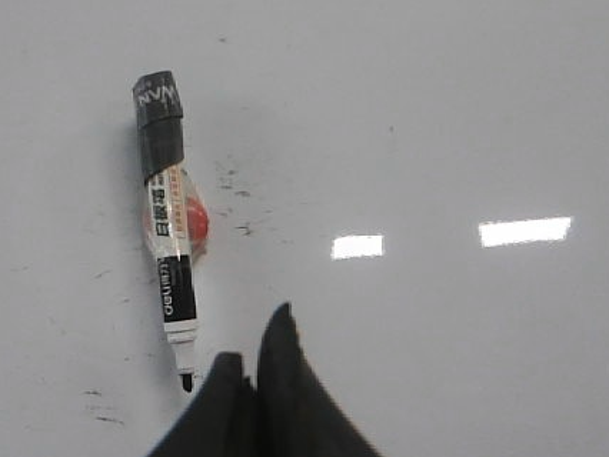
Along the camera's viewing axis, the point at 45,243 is 32 centimeters out.
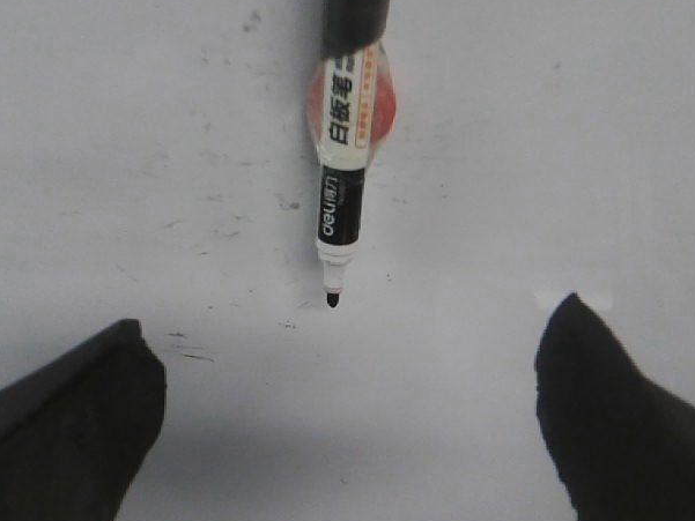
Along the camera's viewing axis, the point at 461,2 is 18 centimeters out.
